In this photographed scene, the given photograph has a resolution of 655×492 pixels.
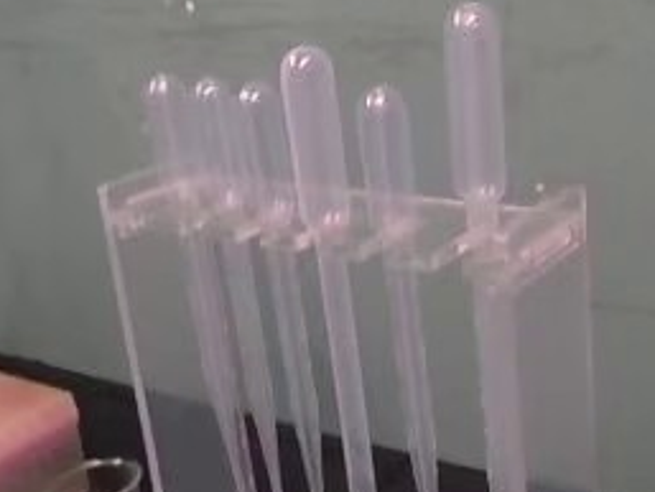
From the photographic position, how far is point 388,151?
26.4cm

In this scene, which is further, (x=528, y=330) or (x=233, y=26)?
(x=233, y=26)

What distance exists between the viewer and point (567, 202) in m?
0.263

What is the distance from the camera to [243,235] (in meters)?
0.305

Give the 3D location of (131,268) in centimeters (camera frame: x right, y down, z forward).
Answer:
(-6.4, 0.7, 34.3)

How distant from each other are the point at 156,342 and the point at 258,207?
76mm

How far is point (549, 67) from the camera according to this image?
26.71 inches

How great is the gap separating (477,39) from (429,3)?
1.610ft

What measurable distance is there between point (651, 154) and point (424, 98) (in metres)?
0.180

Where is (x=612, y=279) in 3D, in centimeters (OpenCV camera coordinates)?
(20.4, 2.4, 70.1)

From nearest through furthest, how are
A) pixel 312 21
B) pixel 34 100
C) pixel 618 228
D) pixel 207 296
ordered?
pixel 207 296 < pixel 618 228 < pixel 312 21 < pixel 34 100

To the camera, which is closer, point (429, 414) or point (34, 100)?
point (429, 414)

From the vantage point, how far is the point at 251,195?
31.3cm

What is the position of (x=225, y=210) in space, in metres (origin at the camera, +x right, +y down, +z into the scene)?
(-0.031, -0.011, 0.320)

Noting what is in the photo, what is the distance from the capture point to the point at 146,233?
1.122 feet

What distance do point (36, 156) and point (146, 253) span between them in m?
0.761

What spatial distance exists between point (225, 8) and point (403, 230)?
60.4 centimetres

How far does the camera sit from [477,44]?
24.7 centimetres

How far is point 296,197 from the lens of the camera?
304 mm

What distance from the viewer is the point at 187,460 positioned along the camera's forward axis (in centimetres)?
37.2

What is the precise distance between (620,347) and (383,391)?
6.93 inches

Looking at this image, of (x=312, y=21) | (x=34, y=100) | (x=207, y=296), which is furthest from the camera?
(x=34, y=100)

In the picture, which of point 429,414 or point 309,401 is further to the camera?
point 309,401
